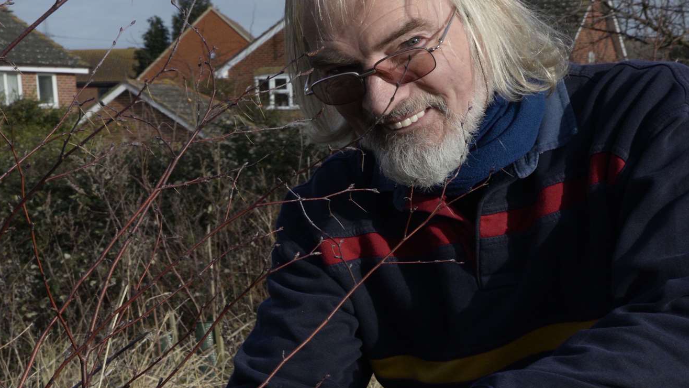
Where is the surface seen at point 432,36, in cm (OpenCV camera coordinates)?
(19, -34, 192)

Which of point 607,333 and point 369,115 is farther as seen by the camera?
point 369,115

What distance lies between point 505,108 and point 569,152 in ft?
0.63

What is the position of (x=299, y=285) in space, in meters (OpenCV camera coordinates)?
(-0.11, 0.21, 2.01)

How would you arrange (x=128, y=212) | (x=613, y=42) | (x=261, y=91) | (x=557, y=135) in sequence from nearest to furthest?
(x=261, y=91)
(x=557, y=135)
(x=128, y=212)
(x=613, y=42)

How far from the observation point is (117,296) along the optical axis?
6036mm

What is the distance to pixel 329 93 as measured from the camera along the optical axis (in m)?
1.99

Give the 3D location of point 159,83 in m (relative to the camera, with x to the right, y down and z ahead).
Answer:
(-1.61, -0.96, 7.50)

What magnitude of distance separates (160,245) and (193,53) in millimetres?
2433

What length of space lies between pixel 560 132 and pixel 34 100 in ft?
51.5

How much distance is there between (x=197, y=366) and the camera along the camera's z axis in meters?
4.01

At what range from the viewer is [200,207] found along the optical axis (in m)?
7.03

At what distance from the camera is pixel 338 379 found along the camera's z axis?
1988 millimetres

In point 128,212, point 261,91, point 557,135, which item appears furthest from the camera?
point 128,212

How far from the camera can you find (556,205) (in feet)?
5.98

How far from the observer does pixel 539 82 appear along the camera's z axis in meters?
2.03

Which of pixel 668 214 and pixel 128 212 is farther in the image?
pixel 128 212

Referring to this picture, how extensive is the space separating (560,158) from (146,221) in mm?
4199

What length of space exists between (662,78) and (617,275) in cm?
44

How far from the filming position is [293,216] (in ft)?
6.94

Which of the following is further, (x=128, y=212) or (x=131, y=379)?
(x=128, y=212)

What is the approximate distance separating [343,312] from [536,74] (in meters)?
0.70

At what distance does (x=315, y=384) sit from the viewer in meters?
1.95
